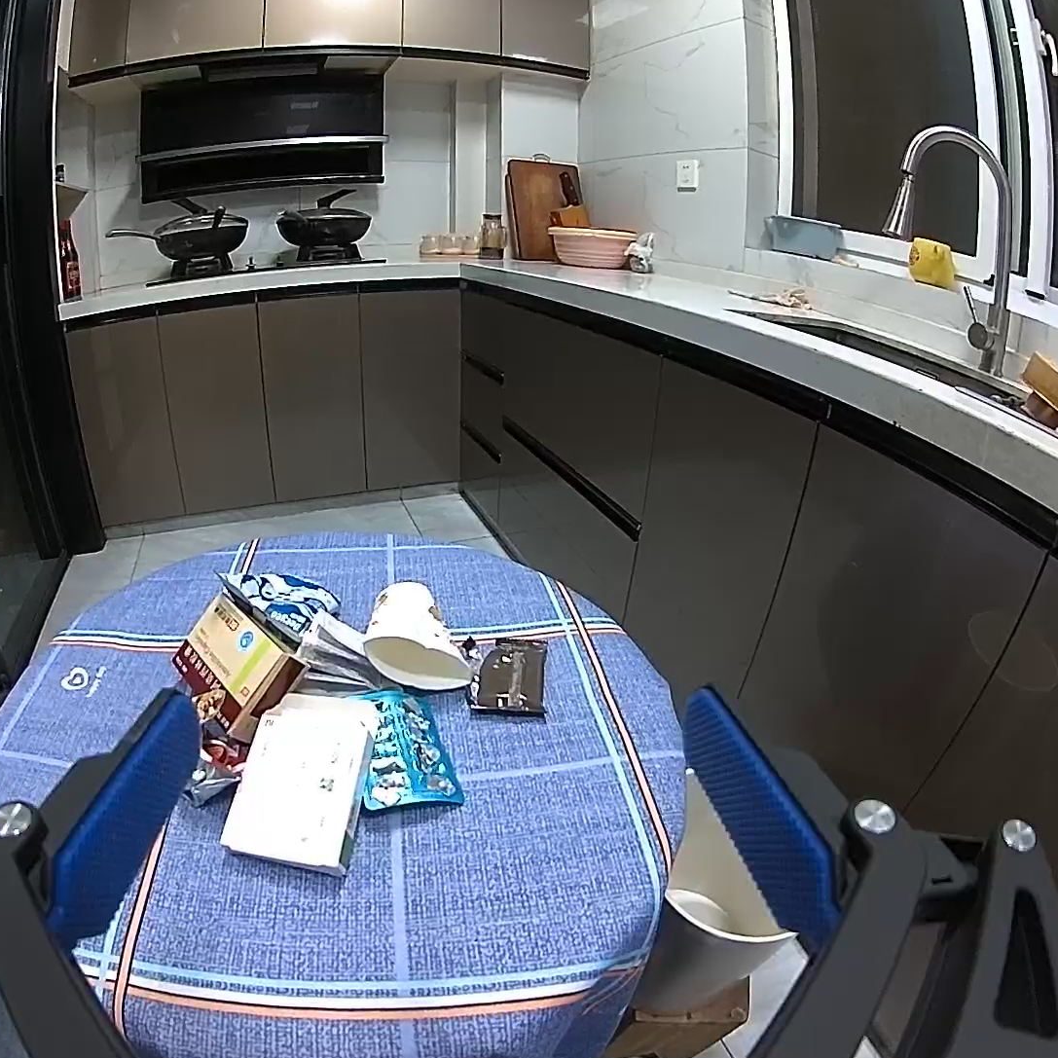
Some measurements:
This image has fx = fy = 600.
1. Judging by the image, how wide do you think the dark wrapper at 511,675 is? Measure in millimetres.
52 mm
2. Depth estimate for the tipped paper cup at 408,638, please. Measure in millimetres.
423 mm
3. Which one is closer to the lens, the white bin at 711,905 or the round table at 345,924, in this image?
The round table
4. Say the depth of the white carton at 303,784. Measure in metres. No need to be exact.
0.33 m
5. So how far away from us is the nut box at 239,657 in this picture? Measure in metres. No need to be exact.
0.40 m
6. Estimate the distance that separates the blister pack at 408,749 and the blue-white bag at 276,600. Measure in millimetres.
169 mm
